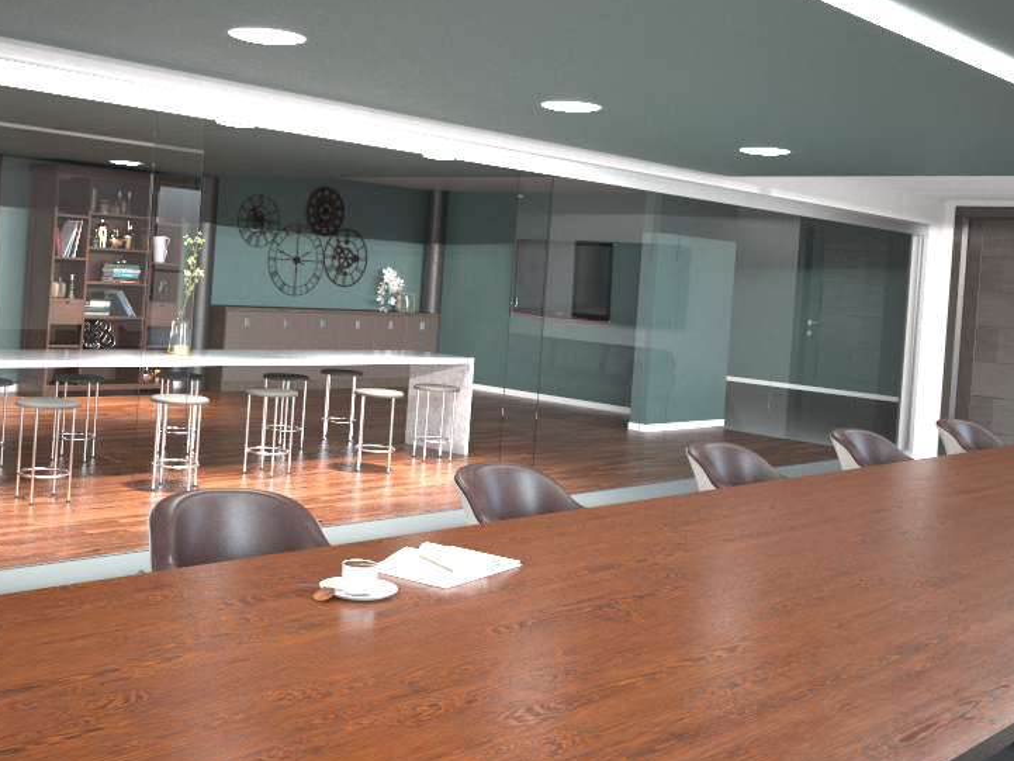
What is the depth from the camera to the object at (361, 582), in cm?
232.2
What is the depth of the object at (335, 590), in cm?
228.9
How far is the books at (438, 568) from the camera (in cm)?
256.8
